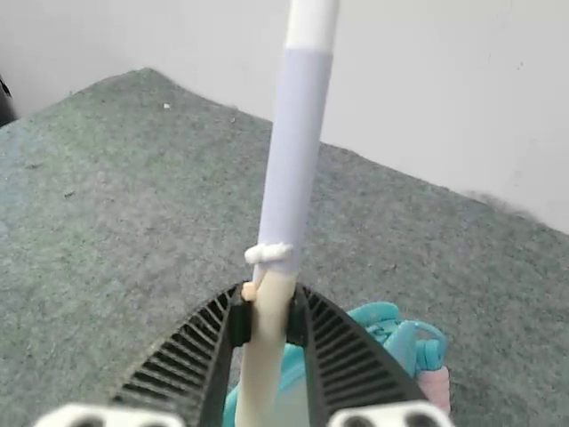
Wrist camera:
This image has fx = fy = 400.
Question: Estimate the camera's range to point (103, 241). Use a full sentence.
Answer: As far as I can tell, point (103, 241) is 36.3 cm from the camera.

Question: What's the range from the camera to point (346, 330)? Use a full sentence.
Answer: From the viewpoint of this photo, point (346, 330) is 10.5 cm away.

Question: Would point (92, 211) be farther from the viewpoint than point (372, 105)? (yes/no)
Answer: no

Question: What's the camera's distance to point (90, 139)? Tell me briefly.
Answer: Point (90, 139) is at a depth of 46.8 cm.

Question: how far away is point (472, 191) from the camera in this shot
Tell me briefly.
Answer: The distance from the camera to point (472, 191) is 45.8 cm.

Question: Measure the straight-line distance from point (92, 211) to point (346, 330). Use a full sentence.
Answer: The segment joining point (92, 211) and point (346, 330) has a length of 35.1 cm.

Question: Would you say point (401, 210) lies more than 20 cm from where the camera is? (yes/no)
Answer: yes

